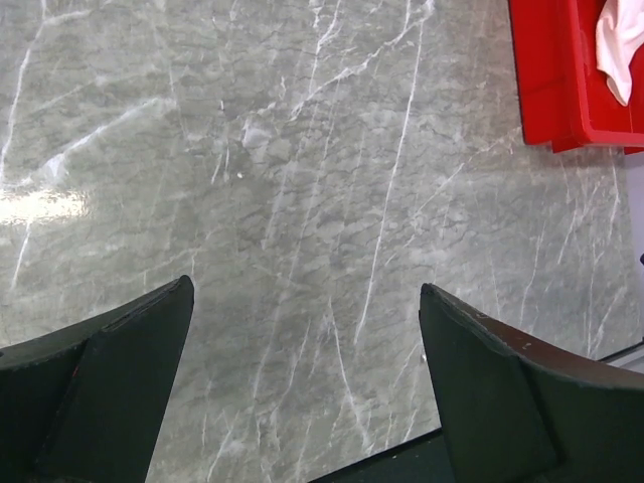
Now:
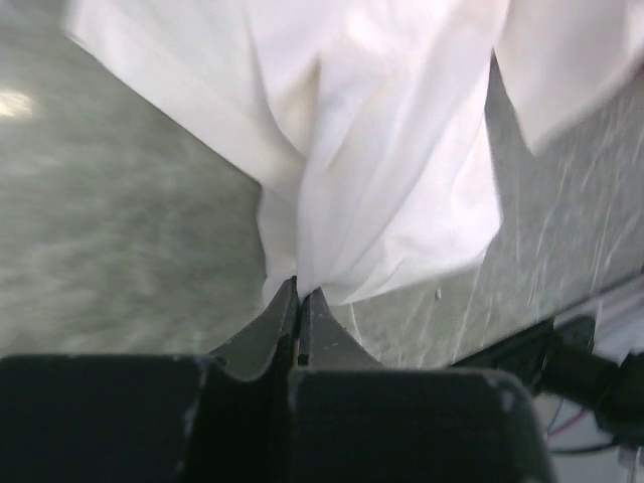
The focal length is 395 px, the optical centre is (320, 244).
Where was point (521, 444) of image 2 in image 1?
on the gripper
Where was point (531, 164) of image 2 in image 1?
[503, 242]
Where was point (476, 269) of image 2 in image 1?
hidden
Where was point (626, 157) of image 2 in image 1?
[600, 234]
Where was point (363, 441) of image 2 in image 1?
on the gripper
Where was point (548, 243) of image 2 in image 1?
[531, 312]
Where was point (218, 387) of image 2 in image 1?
on the gripper
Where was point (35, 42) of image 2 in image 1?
[111, 169]
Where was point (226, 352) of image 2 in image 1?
on the gripper
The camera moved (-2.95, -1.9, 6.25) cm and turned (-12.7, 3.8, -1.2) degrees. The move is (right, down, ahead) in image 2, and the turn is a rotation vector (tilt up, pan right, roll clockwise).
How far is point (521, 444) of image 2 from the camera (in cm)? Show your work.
Same point in image 1: it moves with the camera, so can't triangulate
Depth ≈ 3.0 cm
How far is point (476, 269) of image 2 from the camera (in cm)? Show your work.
Same point in image 1: hidden, so can't triangulate
Depth ≈ 36.5 cm
